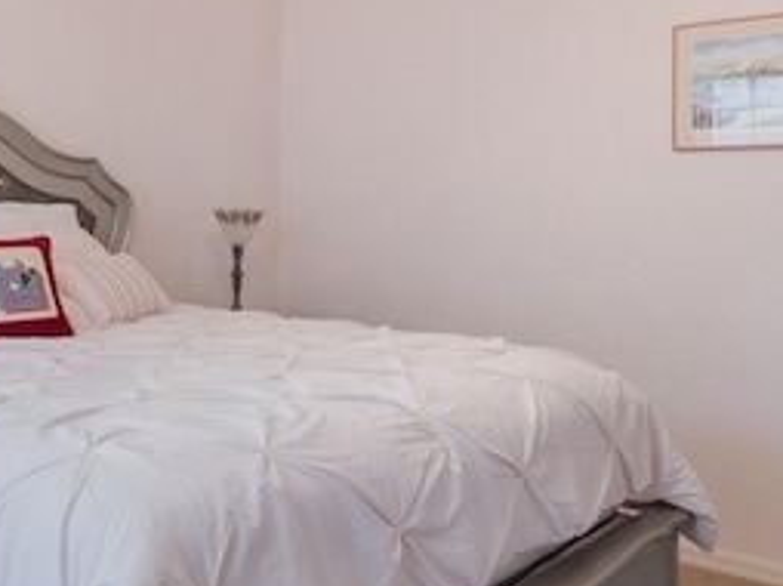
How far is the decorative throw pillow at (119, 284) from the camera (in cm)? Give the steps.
Edge pixels: (63, 299), (168, 299)
True size ≈ 33.4 cm
Size in the image = 168 - 63 = 105 px
Focal length ≈ 1010 px
Depth = focal length × true size / size in the image = 1010 × 33.4 / 105 = 321.3 cm
